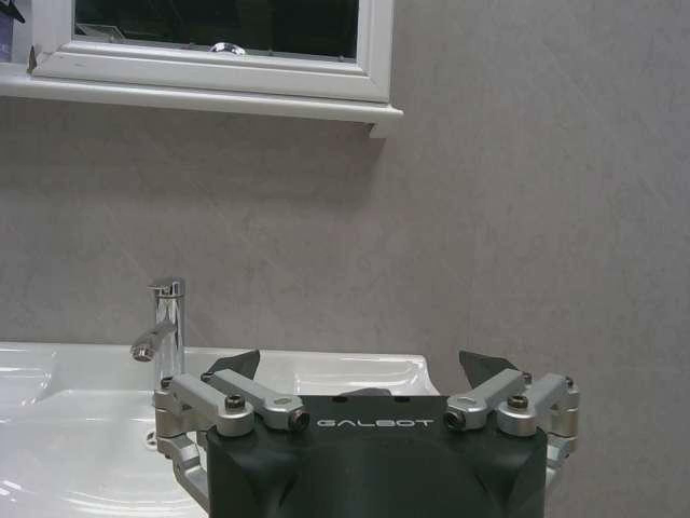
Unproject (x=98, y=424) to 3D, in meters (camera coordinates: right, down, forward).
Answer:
(-0.331, 0.224, 0.575)

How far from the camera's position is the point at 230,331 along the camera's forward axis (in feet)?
2.31

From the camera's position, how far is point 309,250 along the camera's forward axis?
70.6 cm

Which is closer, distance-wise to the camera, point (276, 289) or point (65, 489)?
point (65, 489)

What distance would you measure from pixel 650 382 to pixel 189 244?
86.4 centimetres

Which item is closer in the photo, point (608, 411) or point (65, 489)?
point (65, 489)

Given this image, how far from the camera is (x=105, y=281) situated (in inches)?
26.89

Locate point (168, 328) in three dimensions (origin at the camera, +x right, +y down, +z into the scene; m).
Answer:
(-0.242, 0.095, 0.595)

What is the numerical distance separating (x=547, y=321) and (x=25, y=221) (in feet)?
2.93

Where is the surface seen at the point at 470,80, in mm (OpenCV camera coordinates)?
(222, -307, 709)

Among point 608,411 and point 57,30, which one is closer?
point 57,30

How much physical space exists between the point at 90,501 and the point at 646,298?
3.094 feet

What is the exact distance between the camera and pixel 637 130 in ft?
2.42

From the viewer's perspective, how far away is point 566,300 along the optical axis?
748 mm

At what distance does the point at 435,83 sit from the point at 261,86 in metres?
0.30

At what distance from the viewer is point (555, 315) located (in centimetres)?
74.8

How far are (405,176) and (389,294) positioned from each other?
201 mm

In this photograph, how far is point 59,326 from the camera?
0.68m

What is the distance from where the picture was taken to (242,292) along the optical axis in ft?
2.30

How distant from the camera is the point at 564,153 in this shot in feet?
2.40

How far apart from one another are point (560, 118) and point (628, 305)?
360mm
